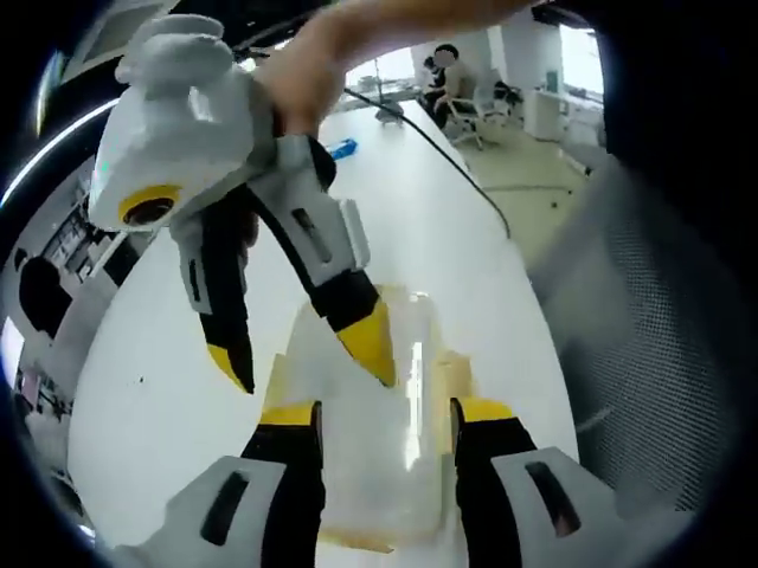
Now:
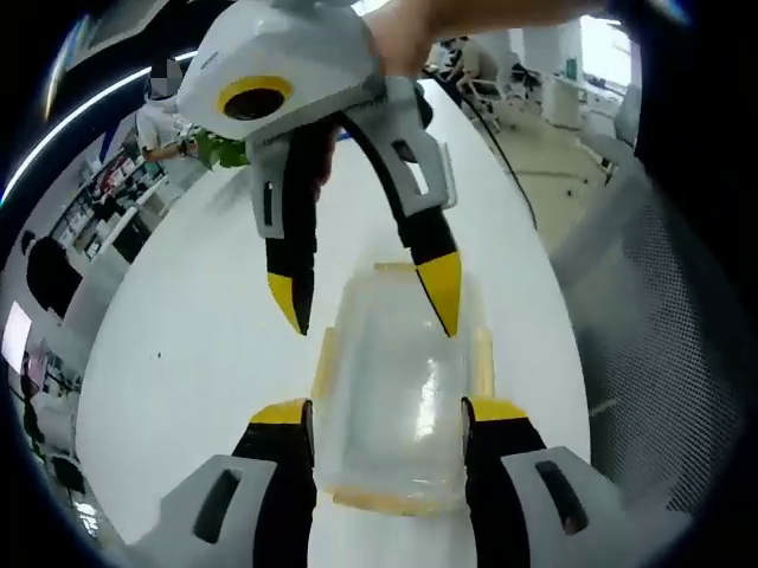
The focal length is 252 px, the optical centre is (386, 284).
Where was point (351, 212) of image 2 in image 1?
hidden
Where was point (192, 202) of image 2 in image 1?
hidden
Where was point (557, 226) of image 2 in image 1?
[543, 239]
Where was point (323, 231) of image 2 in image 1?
hidden
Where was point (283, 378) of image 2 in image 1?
[256, 404]
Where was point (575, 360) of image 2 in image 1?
[558, 376]
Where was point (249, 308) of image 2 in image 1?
hidden
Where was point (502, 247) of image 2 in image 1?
[476, 265]
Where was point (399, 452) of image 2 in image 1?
[370, 479]
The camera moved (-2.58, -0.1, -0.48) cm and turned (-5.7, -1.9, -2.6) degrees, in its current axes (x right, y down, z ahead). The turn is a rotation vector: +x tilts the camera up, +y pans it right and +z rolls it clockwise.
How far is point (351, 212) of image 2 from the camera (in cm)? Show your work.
In image 1: hidden, so can't triangulate
Depth ≈ 39.1 cm
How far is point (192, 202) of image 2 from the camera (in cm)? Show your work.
In image 1: hidden, so can't triangulate
Depth ≈ 68.6 cm
